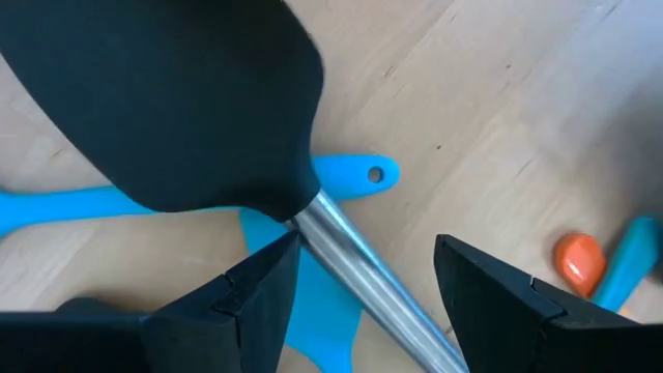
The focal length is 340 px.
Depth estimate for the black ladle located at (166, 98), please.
0.102 metres
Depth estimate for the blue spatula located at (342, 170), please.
0.132 metres
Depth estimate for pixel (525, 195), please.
0.157 metres
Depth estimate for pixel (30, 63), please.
0.099 metres
